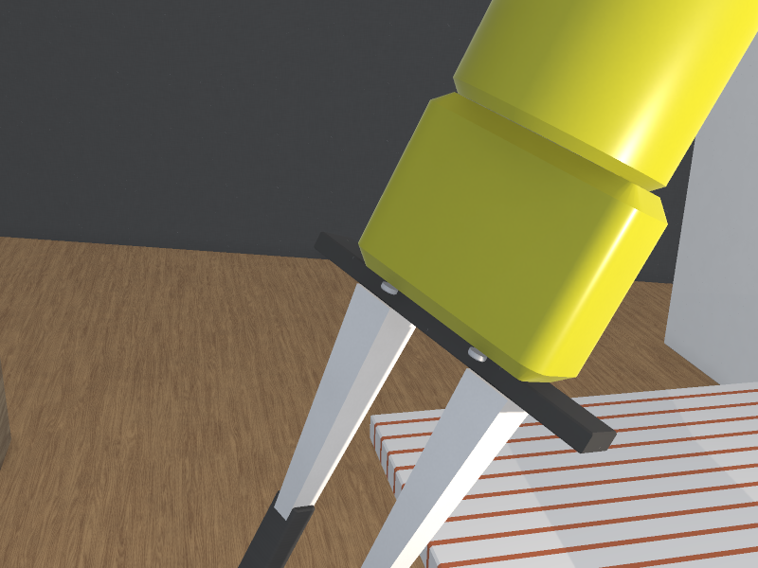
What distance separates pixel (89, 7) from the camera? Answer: From the viewpoint of this photo, pixel (89, 7) is 390 centimetres away.
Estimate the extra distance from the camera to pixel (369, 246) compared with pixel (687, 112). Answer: Along the viewing axis, pixel (369, 246) lies beyond pixel (687, 112) by 4 centimetres.
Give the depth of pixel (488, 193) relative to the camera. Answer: Looking through the camera, pixel (488, 193) is about 21 centimetres away.
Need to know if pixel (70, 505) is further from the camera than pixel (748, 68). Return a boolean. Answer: false
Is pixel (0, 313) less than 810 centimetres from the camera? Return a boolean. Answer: true
